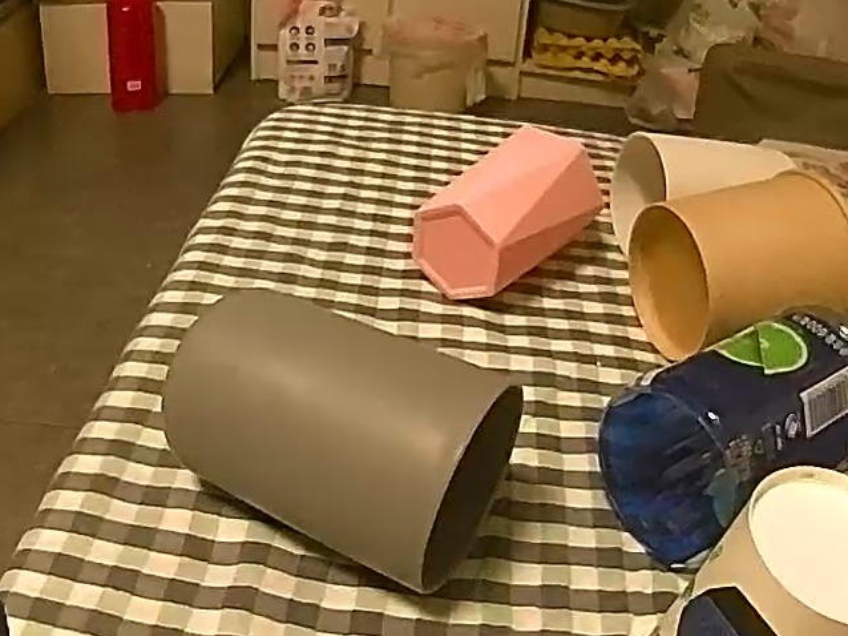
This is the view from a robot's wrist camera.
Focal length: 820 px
In the robot's view, is the pink box at pixel <528, 194> wider than 2.8 in? Yes or no?
Answer: no
For the blue bottle to reach the pink box at pixel <528, 194>, which depth direction relative to the camera is needed: farther or closer?
Answer: farther
Which way, up or down in the image, would the brown paper cup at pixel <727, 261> have to slide to end up at the blue bottle?
Answer: down
Keeping the pink box at pixel <528, 194> where it is, which way must the blue bottle be moved to reach it, right or left?
Answer: left
If the pink box at pixel <528, 194> had to go to where the brown paper cup at pixel <727, 261> is, what would the move be in the camera's left/right, up/down and forward/back directions? Use inches.
Answer: right 2.8 in, then down 1.4 in, then back 2.5 in
